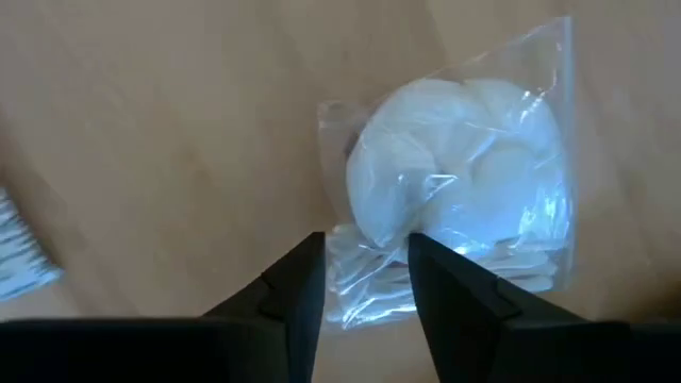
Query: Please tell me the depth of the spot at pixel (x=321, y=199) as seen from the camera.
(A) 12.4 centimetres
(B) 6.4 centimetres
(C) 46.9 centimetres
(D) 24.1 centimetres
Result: (A)
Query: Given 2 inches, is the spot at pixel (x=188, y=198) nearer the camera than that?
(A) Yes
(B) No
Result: (B)
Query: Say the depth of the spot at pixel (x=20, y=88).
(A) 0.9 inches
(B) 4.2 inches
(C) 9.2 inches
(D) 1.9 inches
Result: (B)
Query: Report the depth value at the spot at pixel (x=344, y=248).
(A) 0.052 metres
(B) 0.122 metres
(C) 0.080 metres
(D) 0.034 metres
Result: (B)
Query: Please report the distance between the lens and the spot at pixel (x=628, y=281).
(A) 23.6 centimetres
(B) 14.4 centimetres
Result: (B)
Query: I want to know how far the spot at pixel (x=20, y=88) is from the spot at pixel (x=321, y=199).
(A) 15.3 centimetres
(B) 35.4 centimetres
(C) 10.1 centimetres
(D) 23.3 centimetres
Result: (C)
